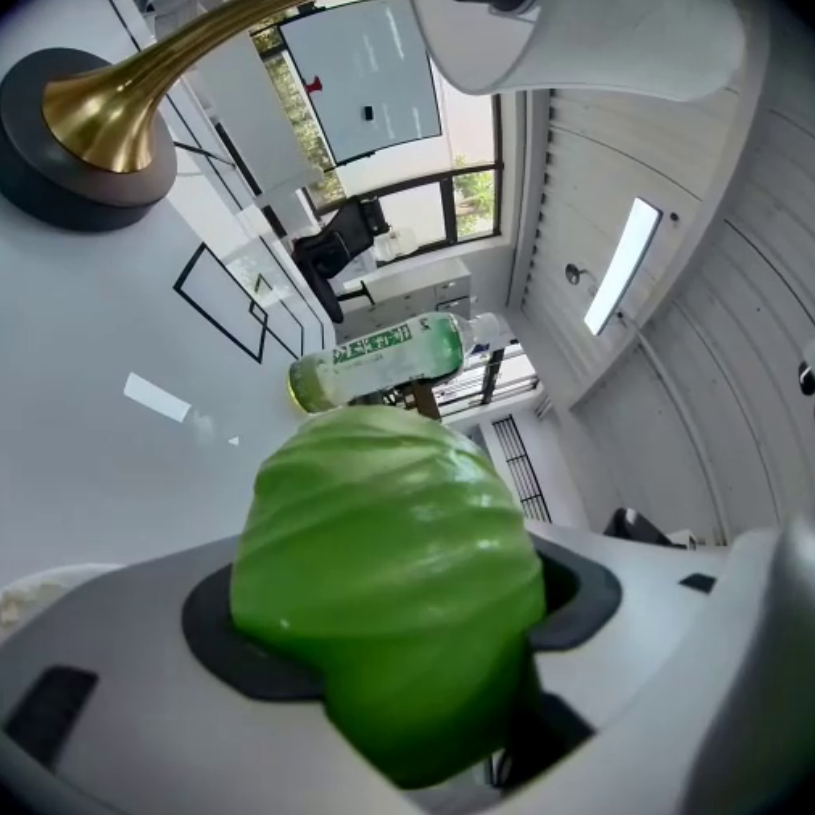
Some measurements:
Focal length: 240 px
Operator: Along its longest axis, how long is the bottle at (426, 348)?
a) 11 cm
b) 22 cm
Robot: b) 22 cm
Operator: Is the breadth of the bottle at (426, 348) smaller than 10 cm?
a) No
b) Yes
Robot: b) Yes
